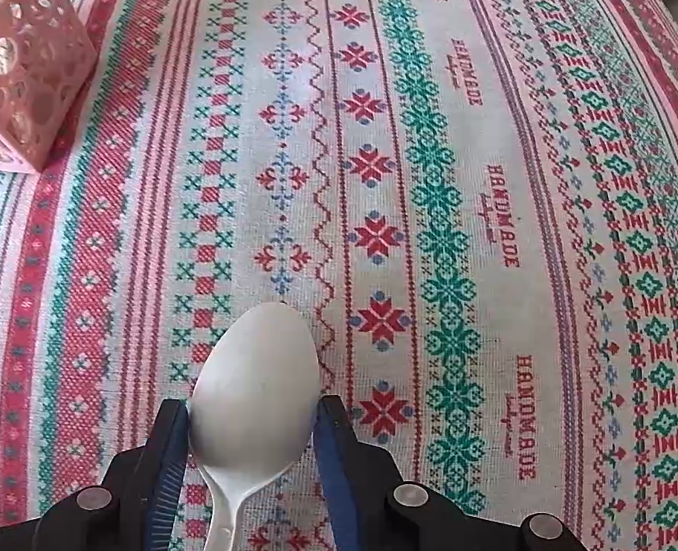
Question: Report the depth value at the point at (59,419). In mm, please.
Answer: It's roughly 118mm from the lens.

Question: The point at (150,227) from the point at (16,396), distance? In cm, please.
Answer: ~7.3cm

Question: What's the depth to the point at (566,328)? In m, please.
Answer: It's roughly 0.141m from the lens.

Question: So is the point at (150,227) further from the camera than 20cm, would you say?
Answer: No

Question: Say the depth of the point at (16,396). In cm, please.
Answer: 11.8cm or so.

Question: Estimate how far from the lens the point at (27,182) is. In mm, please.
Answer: Estimated at 142mm.

